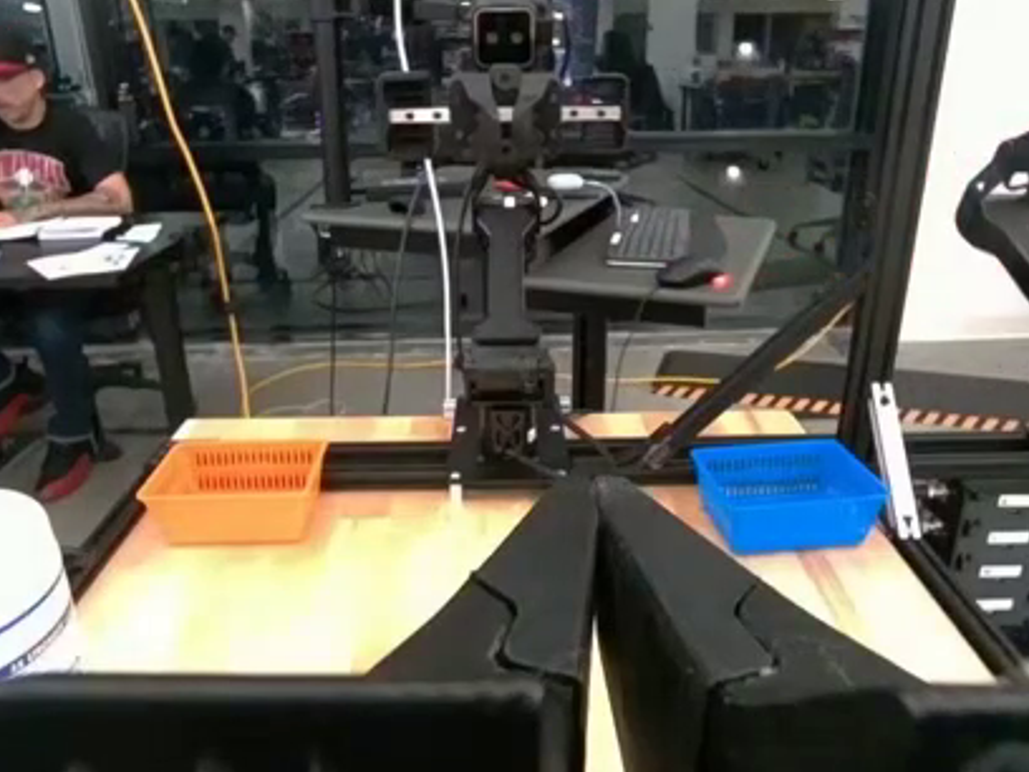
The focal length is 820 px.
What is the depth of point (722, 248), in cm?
146.3
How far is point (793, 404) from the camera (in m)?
0.93
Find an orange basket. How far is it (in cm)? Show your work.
Pixel: (190, 493)
Edges: (139, 493), (316, 493)
Apparent size = 316 - 139 = 177 px
True size ≈ 15.9 cm
Distance from the camera = focal length * true size / apparent size = 820 * 15.9 / 177 = 73.7 cm
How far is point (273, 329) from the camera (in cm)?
352.1
